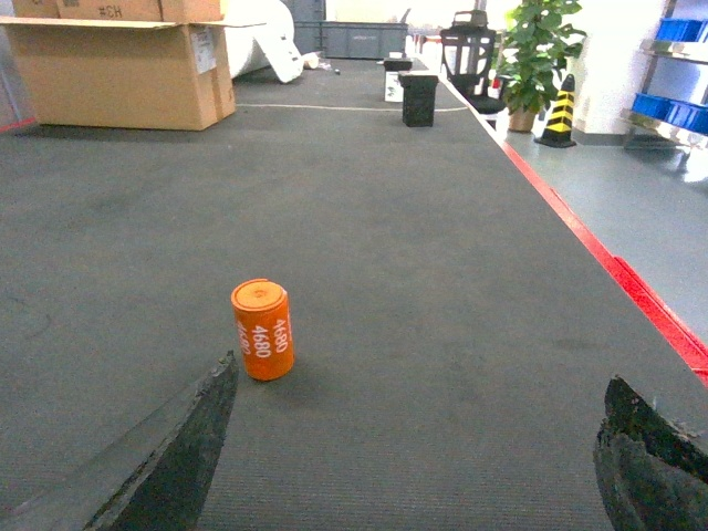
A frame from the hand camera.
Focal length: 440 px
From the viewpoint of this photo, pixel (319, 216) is 71.4 centimeters away.
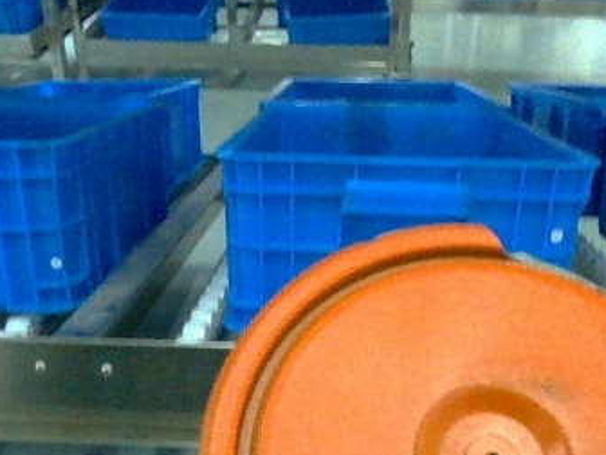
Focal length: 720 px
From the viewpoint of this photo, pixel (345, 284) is 7.0 centimeters away.
